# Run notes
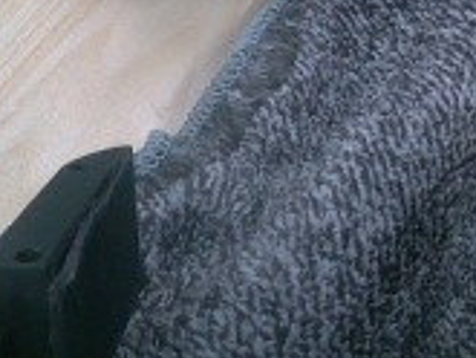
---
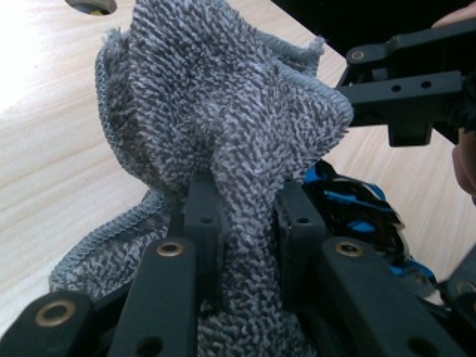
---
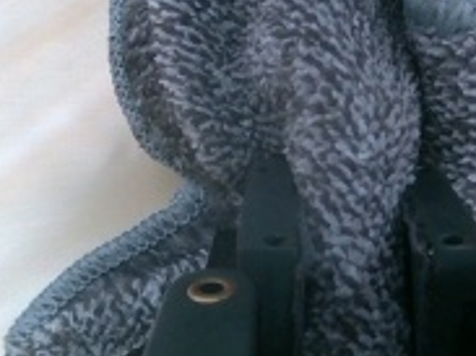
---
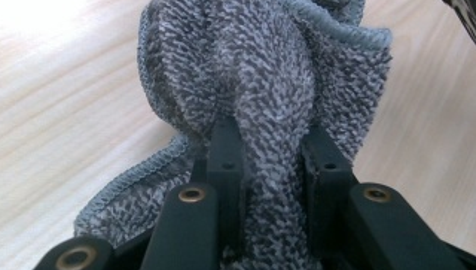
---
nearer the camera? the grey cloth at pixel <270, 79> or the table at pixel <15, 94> grey cloth
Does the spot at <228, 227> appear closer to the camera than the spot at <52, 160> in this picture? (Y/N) Y
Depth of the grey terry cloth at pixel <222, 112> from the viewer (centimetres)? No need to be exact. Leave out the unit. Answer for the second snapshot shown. 9
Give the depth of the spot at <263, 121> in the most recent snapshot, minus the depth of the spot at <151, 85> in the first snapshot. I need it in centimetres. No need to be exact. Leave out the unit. -8
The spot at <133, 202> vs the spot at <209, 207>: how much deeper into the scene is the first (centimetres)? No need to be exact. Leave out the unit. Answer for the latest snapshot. 3
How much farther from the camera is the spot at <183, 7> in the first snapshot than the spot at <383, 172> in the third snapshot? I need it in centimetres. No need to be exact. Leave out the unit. 9
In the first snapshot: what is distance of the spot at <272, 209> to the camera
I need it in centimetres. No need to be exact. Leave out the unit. 10
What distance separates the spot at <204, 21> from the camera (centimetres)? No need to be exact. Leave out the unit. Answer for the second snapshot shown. 9
